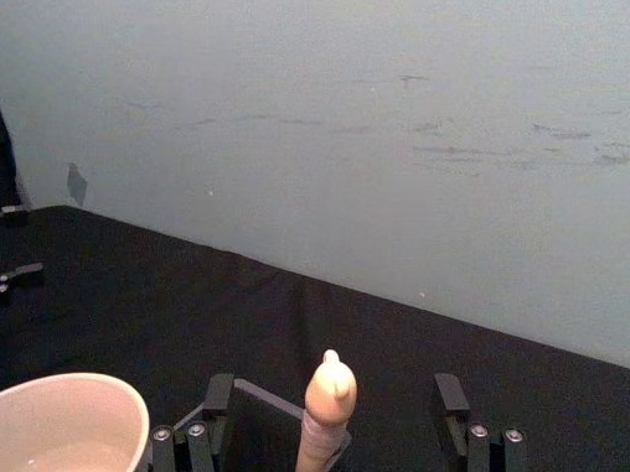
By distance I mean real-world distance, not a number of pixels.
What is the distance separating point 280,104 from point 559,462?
386 millimetres

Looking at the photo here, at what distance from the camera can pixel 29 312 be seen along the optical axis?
52.4 centimetres

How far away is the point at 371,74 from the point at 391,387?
0.263 meters

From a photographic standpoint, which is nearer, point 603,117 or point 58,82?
point 603,117

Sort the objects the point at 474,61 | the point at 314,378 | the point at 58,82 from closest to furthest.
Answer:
the point at 314,378, the point at 474,61, the point at 58,82

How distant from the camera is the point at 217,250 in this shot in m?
0.631

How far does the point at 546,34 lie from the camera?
0.338 meters

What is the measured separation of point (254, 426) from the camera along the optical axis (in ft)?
0.678

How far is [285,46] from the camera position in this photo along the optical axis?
1.532 ft

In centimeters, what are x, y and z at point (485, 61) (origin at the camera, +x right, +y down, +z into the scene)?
(12.9, -13.2, 36.8)

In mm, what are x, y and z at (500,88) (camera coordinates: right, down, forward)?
(140, -112, 369)

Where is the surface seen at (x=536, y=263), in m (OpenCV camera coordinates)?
(0.183, 0.023, 0.404)

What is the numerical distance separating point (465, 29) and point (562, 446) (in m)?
0.303

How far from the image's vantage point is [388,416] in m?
0.355

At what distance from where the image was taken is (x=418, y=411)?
35.6 cm

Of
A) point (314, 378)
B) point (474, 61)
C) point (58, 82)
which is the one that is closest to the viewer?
point (314, 378)

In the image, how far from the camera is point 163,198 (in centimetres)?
67.9

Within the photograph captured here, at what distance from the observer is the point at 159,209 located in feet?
2.278

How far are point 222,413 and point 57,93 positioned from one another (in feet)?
2.459

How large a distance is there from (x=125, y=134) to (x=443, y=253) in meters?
0.469

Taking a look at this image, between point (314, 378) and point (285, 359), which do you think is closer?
point (314, 378)

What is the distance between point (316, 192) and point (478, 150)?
176 mm

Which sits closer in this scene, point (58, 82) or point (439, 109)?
point (439, 109)
